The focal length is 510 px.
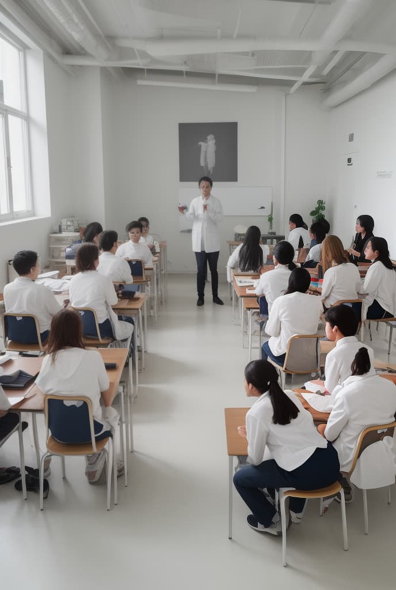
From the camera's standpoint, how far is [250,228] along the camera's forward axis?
633cm

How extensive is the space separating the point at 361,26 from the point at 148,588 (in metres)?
6.91

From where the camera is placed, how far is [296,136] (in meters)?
10.3

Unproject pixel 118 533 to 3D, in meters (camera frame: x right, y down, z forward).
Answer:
(-0.42, 1.25, 2.68)

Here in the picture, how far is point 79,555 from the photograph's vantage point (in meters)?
2.52

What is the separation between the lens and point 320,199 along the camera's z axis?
10406 mm

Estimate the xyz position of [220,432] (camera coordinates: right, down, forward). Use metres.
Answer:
(0.17, 1.03, 3.79)

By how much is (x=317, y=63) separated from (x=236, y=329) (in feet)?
13.0

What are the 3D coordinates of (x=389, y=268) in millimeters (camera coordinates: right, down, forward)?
(1959, -273, 5191)

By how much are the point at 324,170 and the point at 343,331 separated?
26.6 ft

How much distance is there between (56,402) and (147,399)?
6.11ft

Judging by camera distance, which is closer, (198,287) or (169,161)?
(198,287)

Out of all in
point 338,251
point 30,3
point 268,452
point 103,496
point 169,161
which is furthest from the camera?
point 169,161

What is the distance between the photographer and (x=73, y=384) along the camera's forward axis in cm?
261

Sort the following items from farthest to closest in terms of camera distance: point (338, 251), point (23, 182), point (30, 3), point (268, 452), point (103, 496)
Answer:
point (23, 182)
point (30, 3)
point (338, 251)
point (103, 496)
point (268, 452)

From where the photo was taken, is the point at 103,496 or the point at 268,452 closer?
the point at 268,452

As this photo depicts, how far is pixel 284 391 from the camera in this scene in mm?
2443

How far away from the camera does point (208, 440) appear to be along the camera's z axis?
3.68 m

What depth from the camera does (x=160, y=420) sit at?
3982 millimetres

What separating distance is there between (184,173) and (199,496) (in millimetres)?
8277

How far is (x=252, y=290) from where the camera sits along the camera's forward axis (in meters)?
5.40

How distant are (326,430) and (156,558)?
3.44ft

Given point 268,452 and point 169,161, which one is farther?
point 169,161
